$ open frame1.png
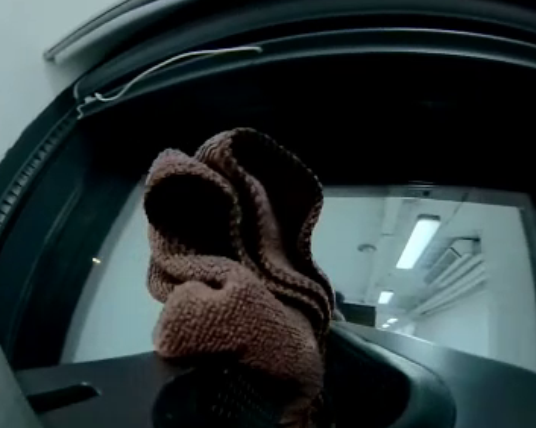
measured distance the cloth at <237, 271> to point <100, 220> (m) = 0.43
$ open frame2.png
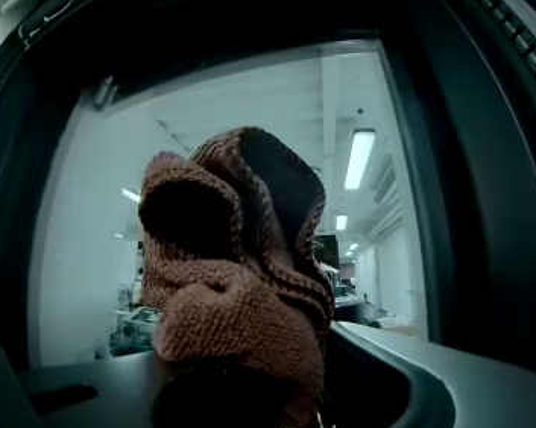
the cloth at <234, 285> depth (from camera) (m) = 0.07
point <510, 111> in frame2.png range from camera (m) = 0.08
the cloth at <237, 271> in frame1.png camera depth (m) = 0.07
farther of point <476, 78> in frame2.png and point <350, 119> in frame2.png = point <350, 119> in frame2.png
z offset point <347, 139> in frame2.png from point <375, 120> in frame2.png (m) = 0.31
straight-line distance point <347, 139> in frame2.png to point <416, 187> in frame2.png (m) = 2.25
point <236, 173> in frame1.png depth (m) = 0.08
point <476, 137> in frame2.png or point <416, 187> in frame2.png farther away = point <416, 187> in frame2.png
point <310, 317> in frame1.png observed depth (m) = 0.08
